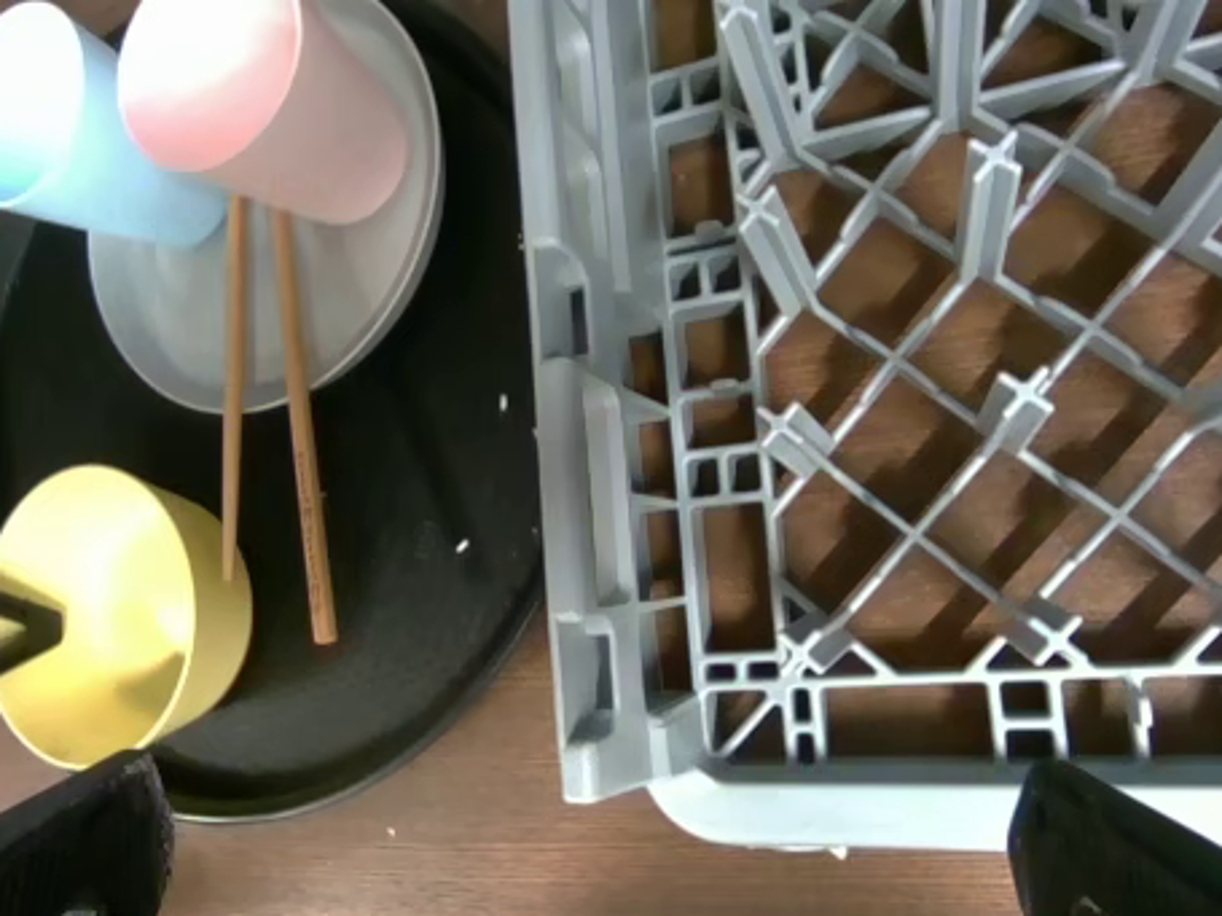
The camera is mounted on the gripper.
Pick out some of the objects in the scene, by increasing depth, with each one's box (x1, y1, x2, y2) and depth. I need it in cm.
1. pink cup: [118, 0, 408, 226]; 29.4 cm
2. wooden chopstick: [271, 210, 338, 645]; 33.0 cm
3. wooden chopstick: [220, 196, 250, 580]; 36.5 cm
4. gray plate: [89, 0, 443, 414]; 40.0 cm

